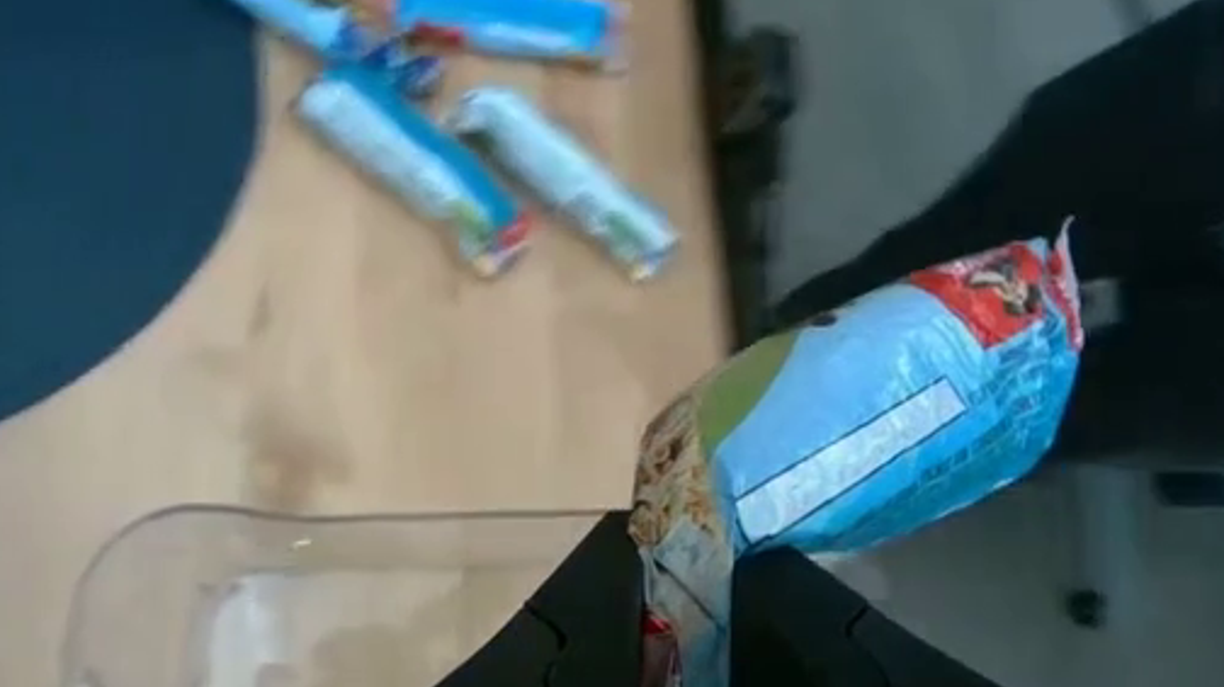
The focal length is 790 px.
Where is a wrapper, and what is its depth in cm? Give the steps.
Pixel: (877, 416)
Opposite edges: (751, 347), (900, 536)
Apparent size = √((900 - 751)² + (536 - 347)²) = 241 px
True size ≈ 3.1 cm
Distance = focal length · true size / apparent size = 790 · 3.1 / 241 = 10.2 cm
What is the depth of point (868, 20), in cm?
166.7
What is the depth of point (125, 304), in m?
0.337
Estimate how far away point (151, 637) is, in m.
0.303
